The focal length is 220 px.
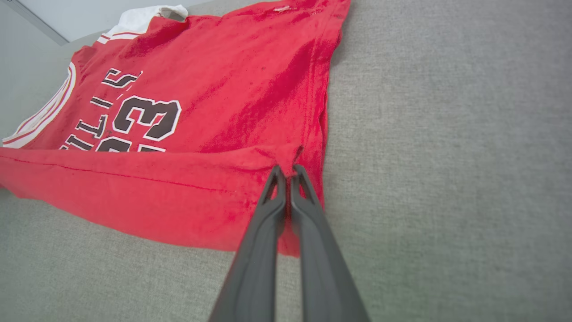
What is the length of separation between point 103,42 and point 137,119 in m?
0.245

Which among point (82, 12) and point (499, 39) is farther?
point (82, 12)

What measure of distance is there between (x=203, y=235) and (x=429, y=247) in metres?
0.138

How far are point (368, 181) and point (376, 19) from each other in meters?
0.167

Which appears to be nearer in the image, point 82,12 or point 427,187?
point 427,187

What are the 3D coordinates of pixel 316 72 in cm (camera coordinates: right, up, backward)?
(2.6, 7.1, -17.9)

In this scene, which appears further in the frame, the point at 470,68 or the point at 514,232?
the point at 470,68

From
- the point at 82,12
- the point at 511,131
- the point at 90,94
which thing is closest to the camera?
the point at 511,131

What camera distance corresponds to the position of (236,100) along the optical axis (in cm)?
19.2

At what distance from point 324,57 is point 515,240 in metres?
0.171

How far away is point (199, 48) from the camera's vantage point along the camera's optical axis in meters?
0.250

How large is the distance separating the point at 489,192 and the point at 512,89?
0.081 metres

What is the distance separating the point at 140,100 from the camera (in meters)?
0.227

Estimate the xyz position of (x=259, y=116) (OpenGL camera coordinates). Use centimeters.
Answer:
(-2.0, 3.4, -17.7)

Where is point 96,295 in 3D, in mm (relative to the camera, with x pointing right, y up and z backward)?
(-148, -108, -163)

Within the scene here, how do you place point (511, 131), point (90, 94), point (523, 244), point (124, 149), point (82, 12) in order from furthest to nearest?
1. point (82, 12)
2. point (90, 94)
3. point (124, 149)
4. point (511, 131)
5. point (523, 244)

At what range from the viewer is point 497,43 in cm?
16.1

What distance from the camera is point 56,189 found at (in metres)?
0.190

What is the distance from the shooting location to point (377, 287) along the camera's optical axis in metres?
0.117

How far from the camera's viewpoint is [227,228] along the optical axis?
0.464 ft

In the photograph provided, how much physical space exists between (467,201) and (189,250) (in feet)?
0.590

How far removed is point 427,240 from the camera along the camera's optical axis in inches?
4.69

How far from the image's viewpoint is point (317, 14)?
214 mm
